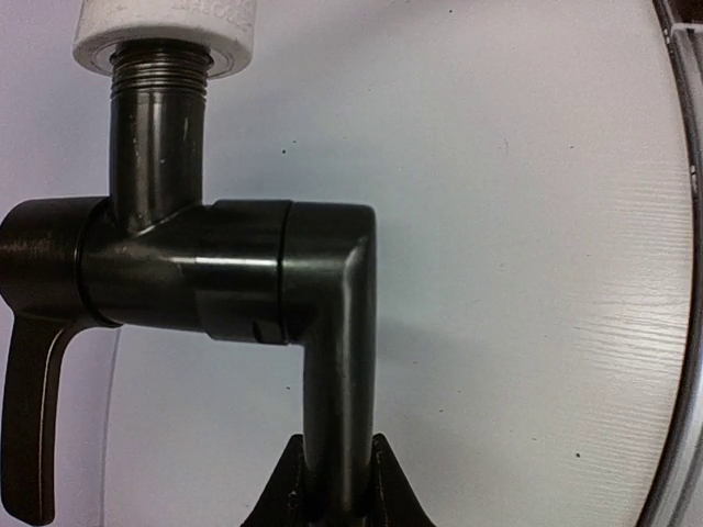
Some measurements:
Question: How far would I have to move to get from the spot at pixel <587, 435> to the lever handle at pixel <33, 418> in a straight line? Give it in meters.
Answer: about 0.276 meters

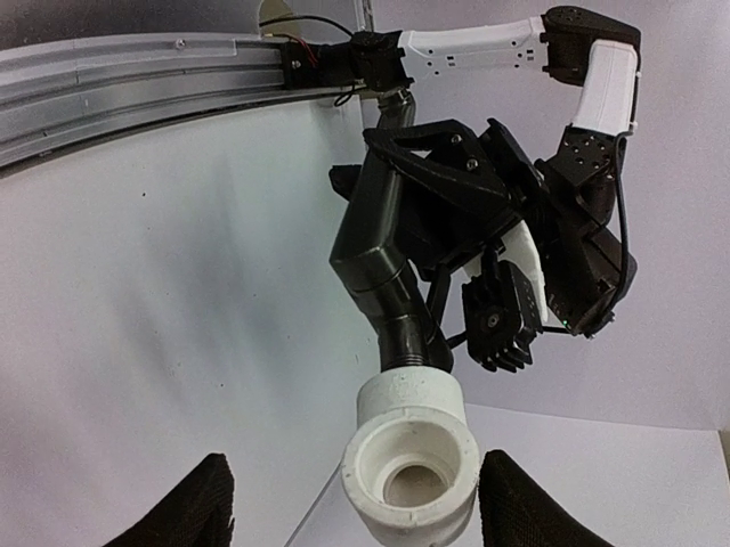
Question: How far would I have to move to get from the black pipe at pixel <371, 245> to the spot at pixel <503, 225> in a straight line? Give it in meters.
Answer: about 0.107 meters

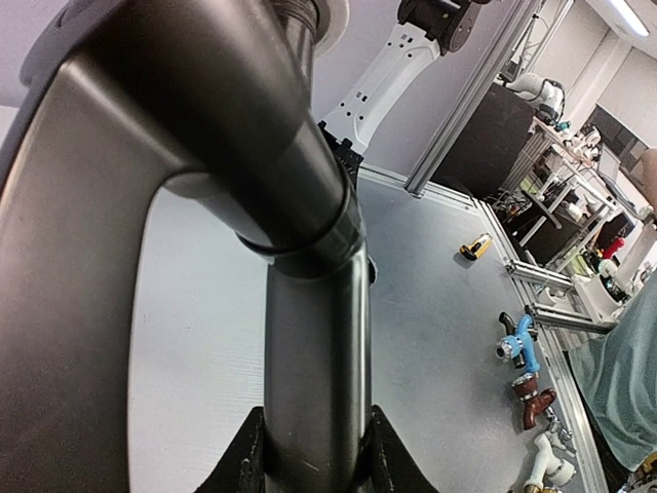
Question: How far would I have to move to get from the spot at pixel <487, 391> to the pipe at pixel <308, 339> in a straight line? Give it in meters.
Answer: about 0.490 meters

